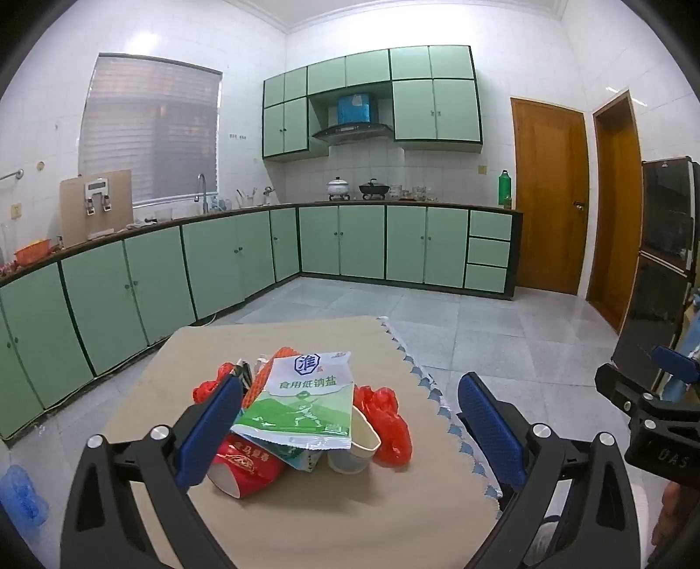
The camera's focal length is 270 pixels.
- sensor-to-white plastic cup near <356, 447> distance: 0.2 m
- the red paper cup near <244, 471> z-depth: 0.2 m
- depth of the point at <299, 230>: 2.6 m
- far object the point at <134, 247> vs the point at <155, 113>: the point at <155, 113>
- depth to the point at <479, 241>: 2.0 m
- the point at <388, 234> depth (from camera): 2.3 m
